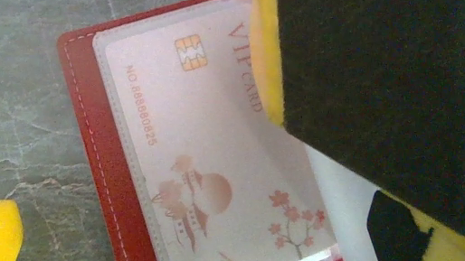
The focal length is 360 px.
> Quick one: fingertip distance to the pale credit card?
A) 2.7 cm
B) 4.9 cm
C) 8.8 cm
A)
